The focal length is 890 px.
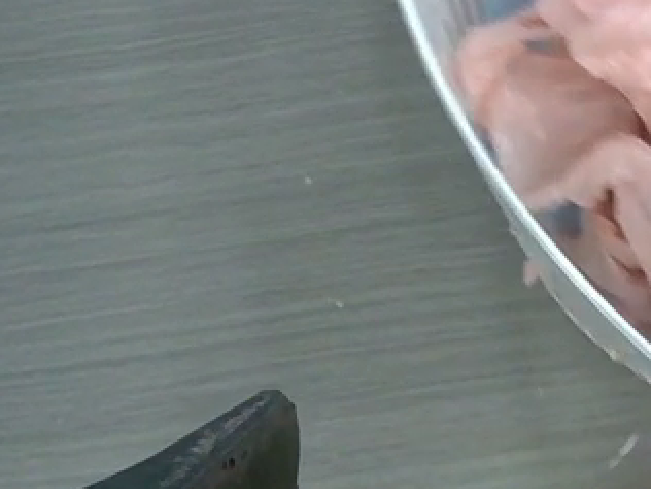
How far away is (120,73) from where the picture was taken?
55.0cm

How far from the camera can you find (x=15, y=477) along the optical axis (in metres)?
0.522

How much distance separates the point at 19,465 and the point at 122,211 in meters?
0.149

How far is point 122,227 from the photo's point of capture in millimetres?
534

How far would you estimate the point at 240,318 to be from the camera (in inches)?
20.18

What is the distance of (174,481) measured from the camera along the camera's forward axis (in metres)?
0.105

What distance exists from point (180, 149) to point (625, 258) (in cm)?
32.2

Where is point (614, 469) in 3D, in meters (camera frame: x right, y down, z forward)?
(0.156, 0.122, 0.459)

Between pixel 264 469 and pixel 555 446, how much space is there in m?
0.368

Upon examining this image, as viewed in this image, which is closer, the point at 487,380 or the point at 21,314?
the point at 487,380

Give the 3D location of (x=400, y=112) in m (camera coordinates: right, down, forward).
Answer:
(0.044, -0.075, 0.515)

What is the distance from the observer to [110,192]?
0.539 meters

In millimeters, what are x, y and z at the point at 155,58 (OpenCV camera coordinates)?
(-92, -105, 548)

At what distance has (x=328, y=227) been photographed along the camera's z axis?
0.511 m

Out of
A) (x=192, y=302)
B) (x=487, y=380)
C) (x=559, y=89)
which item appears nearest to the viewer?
(x=559, y=89)

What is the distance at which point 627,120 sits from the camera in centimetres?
26.5

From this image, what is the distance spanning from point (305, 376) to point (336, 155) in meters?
0.125

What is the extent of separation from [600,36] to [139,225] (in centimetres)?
33.9

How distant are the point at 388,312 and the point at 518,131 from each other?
0.238 meters

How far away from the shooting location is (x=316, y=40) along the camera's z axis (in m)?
0.531

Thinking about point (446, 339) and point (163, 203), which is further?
point (163, 203)

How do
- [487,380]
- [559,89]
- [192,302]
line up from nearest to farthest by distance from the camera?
1. [559,89]
2. [487,380]
3. [192,302]
